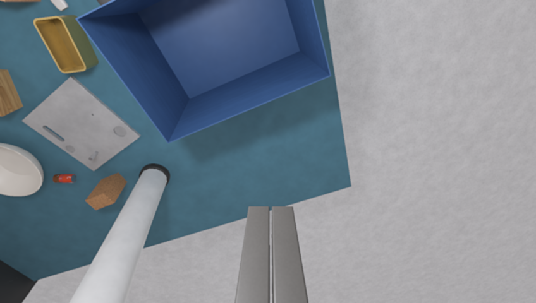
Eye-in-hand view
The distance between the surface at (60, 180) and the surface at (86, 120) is 22.5 cm.
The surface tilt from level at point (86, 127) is 0 degrees.
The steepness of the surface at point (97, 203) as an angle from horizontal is 0 degrees.
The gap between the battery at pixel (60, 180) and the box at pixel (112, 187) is 6.9 cm.
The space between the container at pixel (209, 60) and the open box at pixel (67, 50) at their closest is 12.7 cm.
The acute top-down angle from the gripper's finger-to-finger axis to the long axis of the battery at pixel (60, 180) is 4 degrees.
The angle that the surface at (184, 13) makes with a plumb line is 90 degrees.
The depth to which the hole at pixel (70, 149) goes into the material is 0.5 cm.
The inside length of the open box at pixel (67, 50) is 10.2 cm.
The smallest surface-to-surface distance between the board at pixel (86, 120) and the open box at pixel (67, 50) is 2.9 cm.
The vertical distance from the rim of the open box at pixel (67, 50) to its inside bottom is 5.5 cm.
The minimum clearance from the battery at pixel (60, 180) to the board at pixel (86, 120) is 5.6 cm.
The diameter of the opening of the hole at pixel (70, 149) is 2.5 cm.
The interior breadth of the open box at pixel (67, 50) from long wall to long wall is 5.2 cm.
